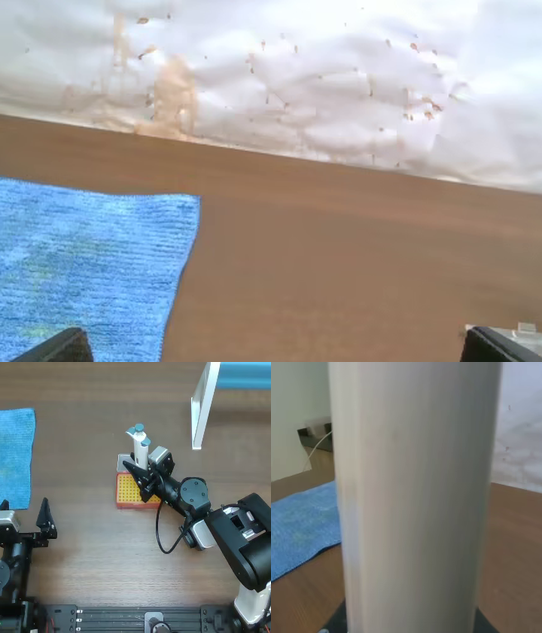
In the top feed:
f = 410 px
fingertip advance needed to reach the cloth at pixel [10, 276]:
0.18 meters
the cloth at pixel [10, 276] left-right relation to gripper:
left
